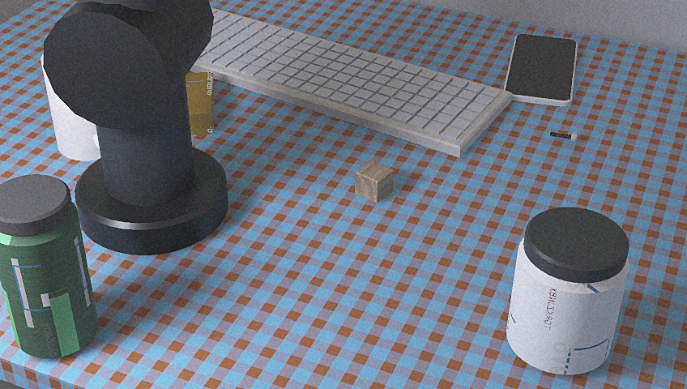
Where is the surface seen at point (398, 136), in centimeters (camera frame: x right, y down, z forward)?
(5.6, -5.9, 98.9)

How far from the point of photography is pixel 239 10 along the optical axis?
4.063 feet

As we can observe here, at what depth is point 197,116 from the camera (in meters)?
0.98

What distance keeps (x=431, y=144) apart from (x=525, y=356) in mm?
303

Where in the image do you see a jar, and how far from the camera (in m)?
[44, 267], 0.680 m

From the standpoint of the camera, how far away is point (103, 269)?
32.34 inches

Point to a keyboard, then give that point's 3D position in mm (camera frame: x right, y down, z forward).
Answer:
(351, 83), at (8, -120, 1050)

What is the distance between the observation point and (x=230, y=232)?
0.86 m

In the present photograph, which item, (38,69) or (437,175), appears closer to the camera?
(437,175)

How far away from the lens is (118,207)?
834mm

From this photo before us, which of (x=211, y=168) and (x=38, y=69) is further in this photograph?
(x=38, y=69)

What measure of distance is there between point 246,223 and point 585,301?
0.33 m

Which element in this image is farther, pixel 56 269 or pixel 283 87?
pixel 283 87

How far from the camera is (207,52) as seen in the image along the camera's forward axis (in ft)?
3.65

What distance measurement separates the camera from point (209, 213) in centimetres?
84.3

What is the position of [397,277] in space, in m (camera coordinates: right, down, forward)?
(0.045, 0.070, 0.816)

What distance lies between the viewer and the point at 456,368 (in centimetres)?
73.1

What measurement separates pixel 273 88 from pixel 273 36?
118mm

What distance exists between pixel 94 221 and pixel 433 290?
294 mm
